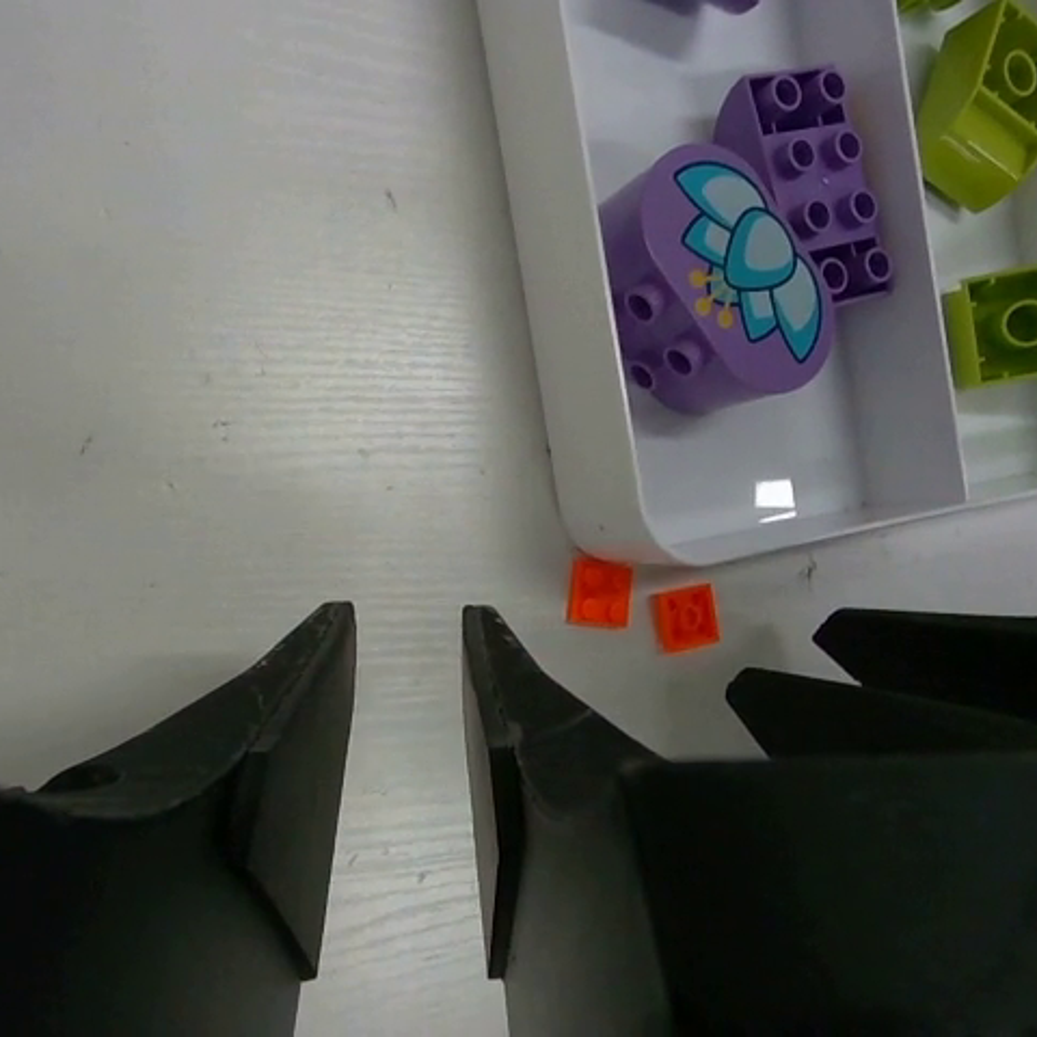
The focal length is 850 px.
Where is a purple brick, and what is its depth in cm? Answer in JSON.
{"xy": [785, 119], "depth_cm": 22.5}
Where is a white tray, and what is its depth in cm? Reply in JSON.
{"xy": [603, 85], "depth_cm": 22.3}
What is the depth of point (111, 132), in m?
0.184
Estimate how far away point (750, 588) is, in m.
0.236
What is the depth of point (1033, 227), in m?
0.266
